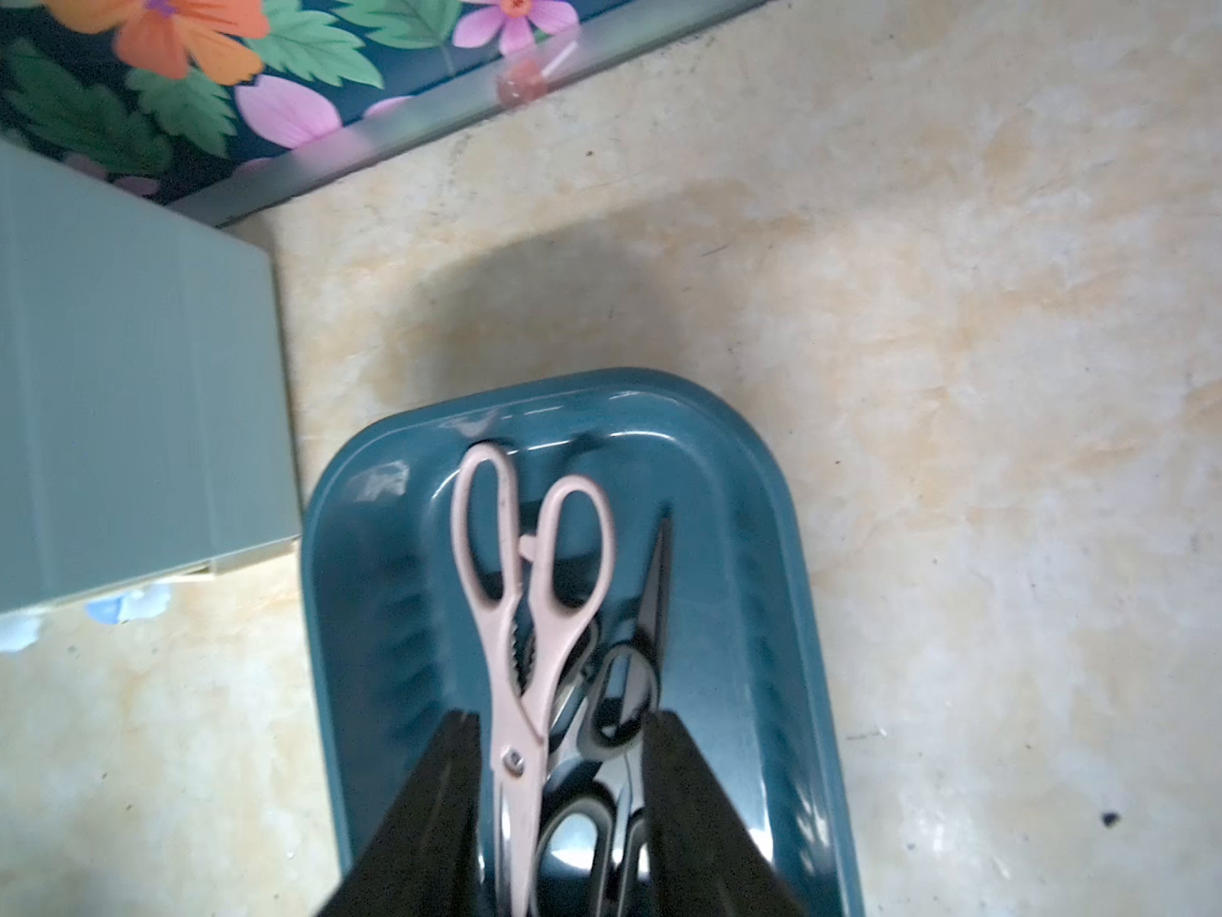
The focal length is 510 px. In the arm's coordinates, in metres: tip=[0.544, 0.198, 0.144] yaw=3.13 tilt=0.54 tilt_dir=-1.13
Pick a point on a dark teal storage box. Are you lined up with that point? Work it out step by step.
Dark teal storage box: pixel (780, 557)
Going straight down, the gripper lands at: (624, 589)
Error right in the image ~ 0.049 m
Error up in the image ~ 0.026 m
Image right, in the arm's axes = (cos(yaw), sin(yaw)) = (cos(3.13), sin(3.13)) = (-1.000, 0.012)
Image up, in the arm's axes = (-sin(yaw), cos(yaw)) = (-0.012, -1.000)
Move = error right * image right + error up * image up = 0.049 * (-1.000, 0.012) + 0.026 * (-0.012, -1.000) = (-0.049, -0.025) m
Goal = tip + move = (0.544, 0.198) + (-0.049, -0.025) = (0.495, 0.173) m
Distance to move = sqrt((-0.049)**2 + (-0.025)**2) = 0.055 m
Lined up (within 0.02 m)? 0.055 >= 0.02, so no
